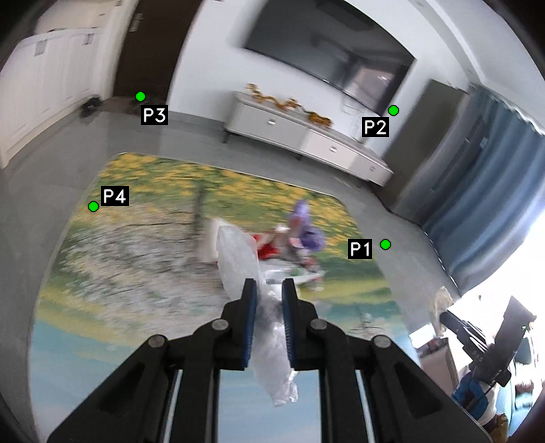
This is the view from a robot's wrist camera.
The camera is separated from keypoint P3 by 5.0 ft.
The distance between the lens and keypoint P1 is 5.0 ft.
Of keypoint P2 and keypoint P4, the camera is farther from keypoint P2.
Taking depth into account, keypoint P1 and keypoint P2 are 5.1 ft apart.
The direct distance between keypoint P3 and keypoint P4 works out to 6.9 ft.
